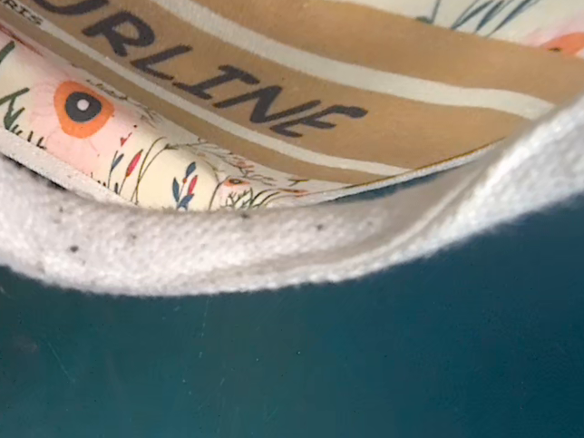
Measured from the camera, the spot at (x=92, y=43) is 5.9 in away.
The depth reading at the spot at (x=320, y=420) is 13.6 in.
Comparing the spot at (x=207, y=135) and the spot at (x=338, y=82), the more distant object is the spot at (x=207, y=135).
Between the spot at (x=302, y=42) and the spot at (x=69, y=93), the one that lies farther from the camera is the spot at (x=69, y=93).
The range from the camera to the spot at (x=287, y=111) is 7.0 in.
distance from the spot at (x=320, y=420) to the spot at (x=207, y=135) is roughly 7.2 in
